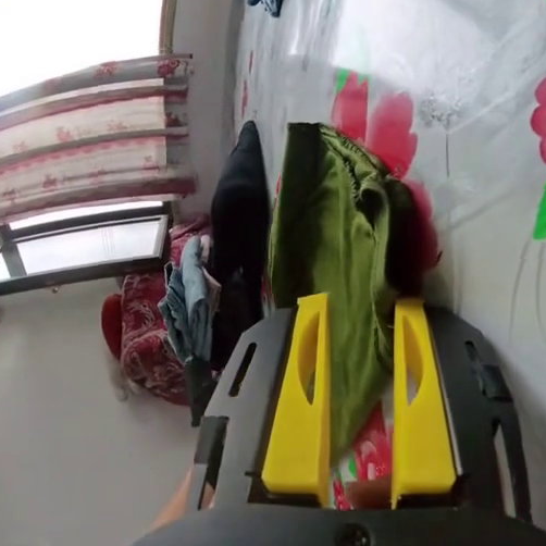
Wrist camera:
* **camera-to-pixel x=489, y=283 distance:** 5.0 inches
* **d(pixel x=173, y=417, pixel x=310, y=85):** 91.9 inches
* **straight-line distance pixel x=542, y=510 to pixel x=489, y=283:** 4.9 inches
